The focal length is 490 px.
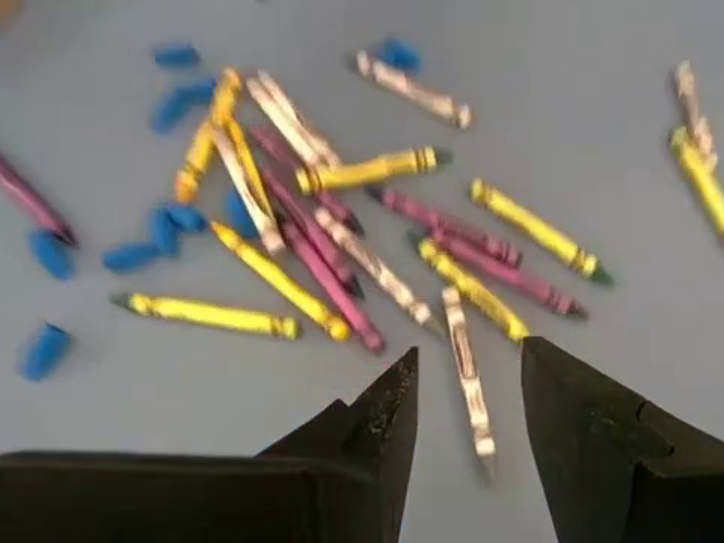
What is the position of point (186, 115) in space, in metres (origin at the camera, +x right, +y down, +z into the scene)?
(-0.101, -0.091, 0.296)

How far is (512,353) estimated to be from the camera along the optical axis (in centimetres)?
23.1

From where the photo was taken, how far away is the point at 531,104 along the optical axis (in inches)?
11.60

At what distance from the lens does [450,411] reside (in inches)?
8.72

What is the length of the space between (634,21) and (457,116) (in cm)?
16.3

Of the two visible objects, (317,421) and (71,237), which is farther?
(71,237)

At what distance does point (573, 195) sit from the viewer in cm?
26.7

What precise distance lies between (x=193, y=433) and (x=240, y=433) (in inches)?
0.80

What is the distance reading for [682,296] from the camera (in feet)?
0.789

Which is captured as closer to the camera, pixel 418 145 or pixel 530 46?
pixel 418 145

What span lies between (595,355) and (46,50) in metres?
0.365

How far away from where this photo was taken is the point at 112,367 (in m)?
0.236

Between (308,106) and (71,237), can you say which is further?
(308,106)

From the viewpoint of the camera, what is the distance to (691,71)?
30.6 centimetres

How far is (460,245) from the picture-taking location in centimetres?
24.9

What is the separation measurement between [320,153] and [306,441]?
9.03 inches

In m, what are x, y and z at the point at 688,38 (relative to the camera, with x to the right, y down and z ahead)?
(0.228, -0.163, 0.318)

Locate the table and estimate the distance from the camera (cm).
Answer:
(590, 408), 6.9 cm
